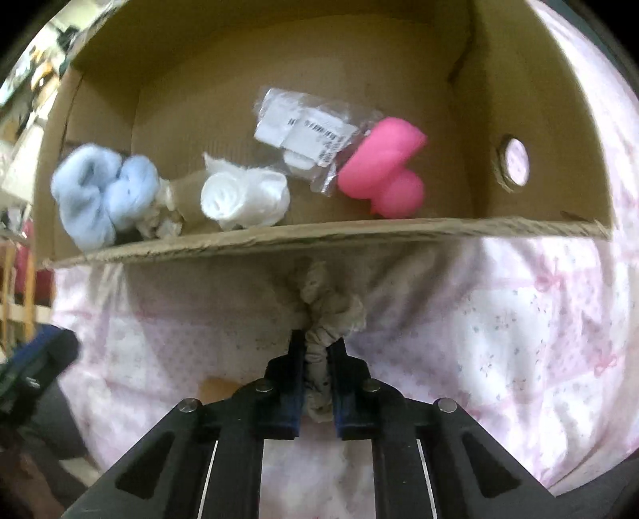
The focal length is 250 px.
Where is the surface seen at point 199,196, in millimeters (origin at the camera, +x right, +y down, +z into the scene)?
(-75, -52, 139)

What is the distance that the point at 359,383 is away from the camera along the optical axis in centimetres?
8.3

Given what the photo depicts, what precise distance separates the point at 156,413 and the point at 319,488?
12.6cm

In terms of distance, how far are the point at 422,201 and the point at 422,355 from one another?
7.3 cm

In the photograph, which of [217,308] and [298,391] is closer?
[298,391]

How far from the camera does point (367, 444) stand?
10.0 cm

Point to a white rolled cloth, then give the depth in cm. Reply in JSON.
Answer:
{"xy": [246, 198], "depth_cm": 8.5}

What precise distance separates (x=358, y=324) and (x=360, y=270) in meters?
0.027

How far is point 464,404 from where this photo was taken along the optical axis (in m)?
0.088

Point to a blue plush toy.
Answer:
(102, 196)

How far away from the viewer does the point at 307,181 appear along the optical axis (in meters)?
0.127

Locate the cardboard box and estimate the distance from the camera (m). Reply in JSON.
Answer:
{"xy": [360, 234], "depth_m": 0.041}

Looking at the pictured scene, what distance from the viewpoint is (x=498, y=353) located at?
8.9 cm

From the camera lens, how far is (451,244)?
0.111 m

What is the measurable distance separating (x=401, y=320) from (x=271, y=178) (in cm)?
9.2

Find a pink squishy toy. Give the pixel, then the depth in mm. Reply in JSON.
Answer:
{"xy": [385, 172], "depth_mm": 94}

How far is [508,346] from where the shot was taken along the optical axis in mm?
88

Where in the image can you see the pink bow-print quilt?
[539,319]

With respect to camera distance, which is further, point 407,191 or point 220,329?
point 220,329

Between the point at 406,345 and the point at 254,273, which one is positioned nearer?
the point at 406,345

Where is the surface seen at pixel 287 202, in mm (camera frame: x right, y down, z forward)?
(-16, -39, 124)

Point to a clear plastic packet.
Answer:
[310, 134]

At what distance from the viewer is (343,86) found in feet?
0.389
